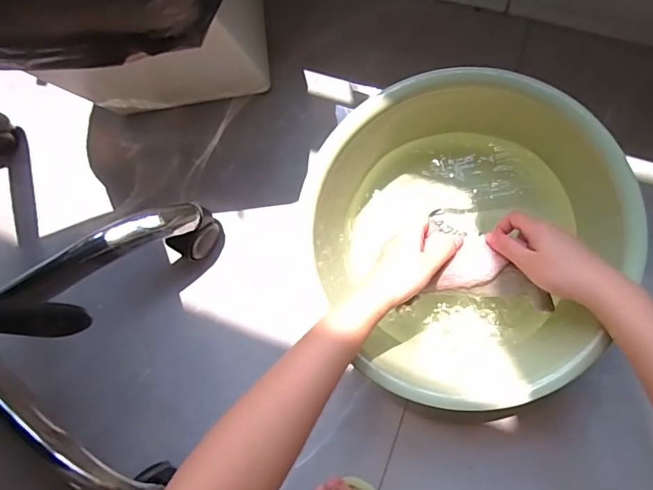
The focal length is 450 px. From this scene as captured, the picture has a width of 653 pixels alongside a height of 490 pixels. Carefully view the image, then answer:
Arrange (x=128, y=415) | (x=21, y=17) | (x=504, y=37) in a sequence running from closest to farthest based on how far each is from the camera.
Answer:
(x=21, y=17) < (x=504, y=37) < (x=128, y=415)

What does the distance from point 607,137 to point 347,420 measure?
0.411m

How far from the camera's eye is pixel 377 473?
1.735ft

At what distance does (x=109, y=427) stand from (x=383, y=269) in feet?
1.435

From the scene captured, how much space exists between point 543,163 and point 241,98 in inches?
14.85

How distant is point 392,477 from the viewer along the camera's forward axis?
527mm

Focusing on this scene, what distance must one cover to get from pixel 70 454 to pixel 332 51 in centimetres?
55.5

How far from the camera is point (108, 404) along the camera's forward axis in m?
0.604

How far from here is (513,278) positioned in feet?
1.429

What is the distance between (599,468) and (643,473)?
4.1cm

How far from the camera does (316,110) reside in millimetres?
575

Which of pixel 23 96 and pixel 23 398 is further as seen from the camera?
pixel 23 96

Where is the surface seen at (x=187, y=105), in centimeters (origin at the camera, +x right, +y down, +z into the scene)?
(-18.5, -18.8, 61.8)

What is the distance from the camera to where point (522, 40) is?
0.535m

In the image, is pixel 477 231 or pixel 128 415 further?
pixel 128 415

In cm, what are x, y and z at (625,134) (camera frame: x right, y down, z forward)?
(35.4, -13.0, 50.8)

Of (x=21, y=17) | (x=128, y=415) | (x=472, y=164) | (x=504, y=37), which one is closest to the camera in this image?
(x=21, y=17)

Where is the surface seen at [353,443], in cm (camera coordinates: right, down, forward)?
(3.3, 23.8, 53.8)

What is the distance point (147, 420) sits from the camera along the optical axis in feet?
1.942

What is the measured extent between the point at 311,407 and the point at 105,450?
1.316 ft

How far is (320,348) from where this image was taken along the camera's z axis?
0.347 meters

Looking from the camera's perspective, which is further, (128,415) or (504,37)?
(128,415)

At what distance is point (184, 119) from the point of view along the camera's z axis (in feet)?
2.019
